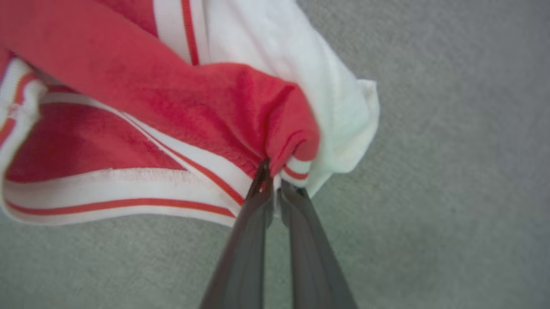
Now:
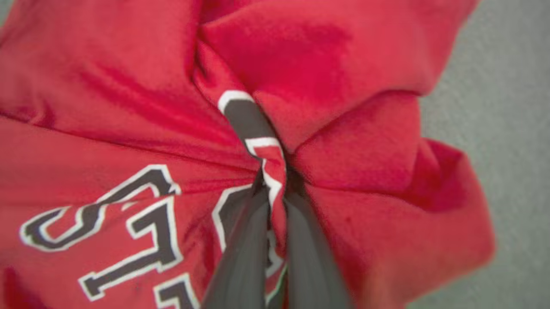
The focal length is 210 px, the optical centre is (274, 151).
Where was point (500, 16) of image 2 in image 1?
out of view
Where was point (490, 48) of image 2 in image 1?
out of view
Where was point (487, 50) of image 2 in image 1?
out of view
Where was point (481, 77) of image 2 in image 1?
out of view
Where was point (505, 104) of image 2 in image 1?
out of view
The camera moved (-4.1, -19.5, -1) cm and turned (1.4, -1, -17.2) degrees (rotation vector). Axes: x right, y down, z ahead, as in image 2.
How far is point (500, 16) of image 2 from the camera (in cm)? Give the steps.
Same point in image 1: out of view, so can't triangulate
Depth by eye ≈ 10.7 cm
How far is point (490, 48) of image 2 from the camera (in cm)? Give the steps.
Same point in image 1: out of view, so can't triangulate
Depth by eye ≈ 10.5 cm
